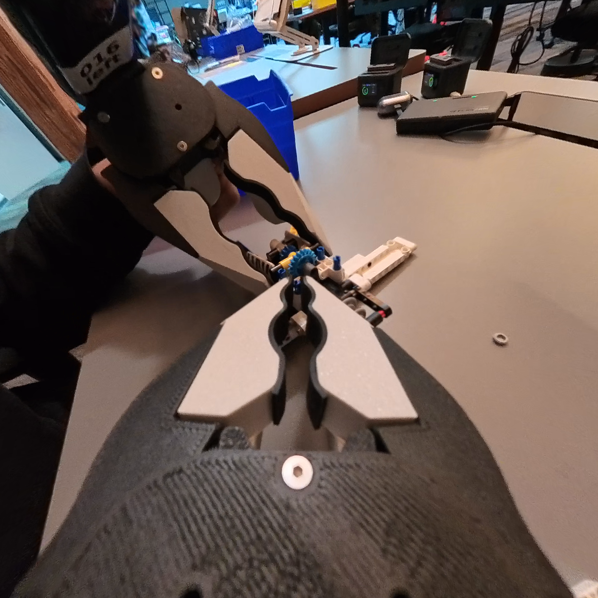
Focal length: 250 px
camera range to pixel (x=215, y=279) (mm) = 275
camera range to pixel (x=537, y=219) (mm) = 232
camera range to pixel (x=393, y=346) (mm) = 86
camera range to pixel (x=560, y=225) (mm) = 222
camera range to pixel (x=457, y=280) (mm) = 209
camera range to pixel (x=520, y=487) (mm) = 125
